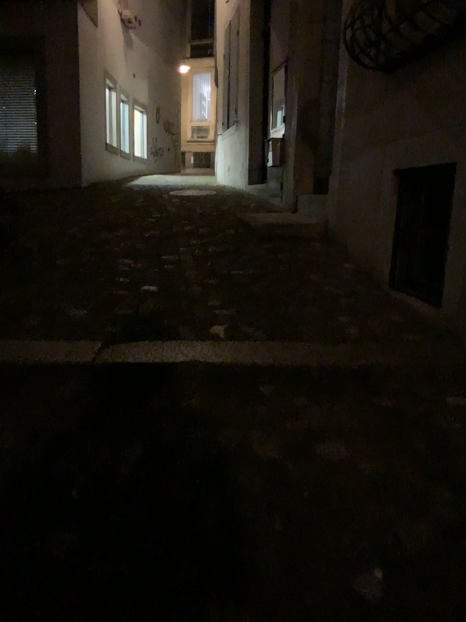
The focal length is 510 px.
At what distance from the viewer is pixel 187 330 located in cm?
252

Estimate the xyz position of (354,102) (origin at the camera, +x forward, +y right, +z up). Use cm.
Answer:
(375, 89, 147)

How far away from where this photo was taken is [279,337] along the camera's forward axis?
8.17 ft

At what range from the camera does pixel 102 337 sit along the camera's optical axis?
239 centimetres

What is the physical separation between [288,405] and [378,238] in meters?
1.77

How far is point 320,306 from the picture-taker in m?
2.94

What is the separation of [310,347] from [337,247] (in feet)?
6.51

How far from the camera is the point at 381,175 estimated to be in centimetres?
335

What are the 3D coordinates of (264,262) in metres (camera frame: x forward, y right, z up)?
(3.72, 0.24, 0.30)

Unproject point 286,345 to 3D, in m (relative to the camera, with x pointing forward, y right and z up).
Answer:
(2.36, 0.25, -0.19)

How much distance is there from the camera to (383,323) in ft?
8.98

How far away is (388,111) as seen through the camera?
10.6 ft

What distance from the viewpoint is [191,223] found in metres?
4.85

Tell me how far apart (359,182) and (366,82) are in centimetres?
67

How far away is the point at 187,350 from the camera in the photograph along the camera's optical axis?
7.43ft
